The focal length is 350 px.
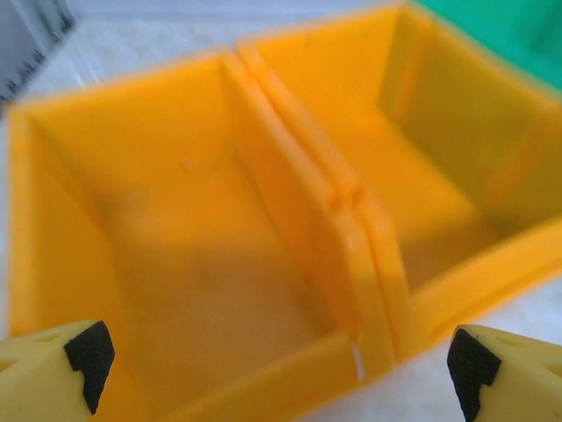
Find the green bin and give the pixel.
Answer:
[518, 36]

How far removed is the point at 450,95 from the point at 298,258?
0.134 metres

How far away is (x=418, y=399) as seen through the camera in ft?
0.526

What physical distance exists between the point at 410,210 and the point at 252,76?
127mm

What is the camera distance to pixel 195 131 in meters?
0.220

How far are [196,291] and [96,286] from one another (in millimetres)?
51

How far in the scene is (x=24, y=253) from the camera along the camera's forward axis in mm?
127

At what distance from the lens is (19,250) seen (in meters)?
0.128

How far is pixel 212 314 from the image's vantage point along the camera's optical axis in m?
0.187

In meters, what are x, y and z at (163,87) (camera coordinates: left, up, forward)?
(0.062, 0.070, 0.190)

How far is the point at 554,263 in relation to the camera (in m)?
0.156

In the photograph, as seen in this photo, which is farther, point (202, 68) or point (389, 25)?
point (389, 25)

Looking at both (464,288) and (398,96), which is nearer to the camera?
(464,288)

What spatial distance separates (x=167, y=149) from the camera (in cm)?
22.1

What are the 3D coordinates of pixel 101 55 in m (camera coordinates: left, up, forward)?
(0.173, 0.157, 0.341)

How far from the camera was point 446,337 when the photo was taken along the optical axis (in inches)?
5.94

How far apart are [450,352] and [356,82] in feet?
0.657

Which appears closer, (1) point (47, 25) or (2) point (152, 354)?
(2) point (152, 354)
